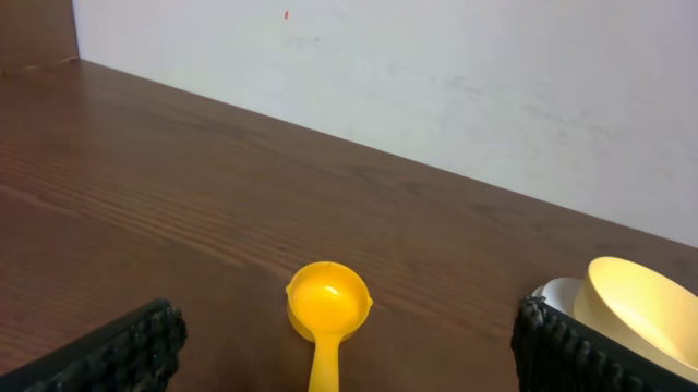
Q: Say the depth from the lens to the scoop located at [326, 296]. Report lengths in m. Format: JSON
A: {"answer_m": 0.31}
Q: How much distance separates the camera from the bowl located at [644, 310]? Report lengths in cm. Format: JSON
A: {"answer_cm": 33}
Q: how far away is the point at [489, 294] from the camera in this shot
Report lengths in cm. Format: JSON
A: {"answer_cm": 37}
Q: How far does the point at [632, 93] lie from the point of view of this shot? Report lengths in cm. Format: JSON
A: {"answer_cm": 52}
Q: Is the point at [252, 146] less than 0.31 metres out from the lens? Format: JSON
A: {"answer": false}
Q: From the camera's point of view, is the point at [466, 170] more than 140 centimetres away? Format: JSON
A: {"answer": false}
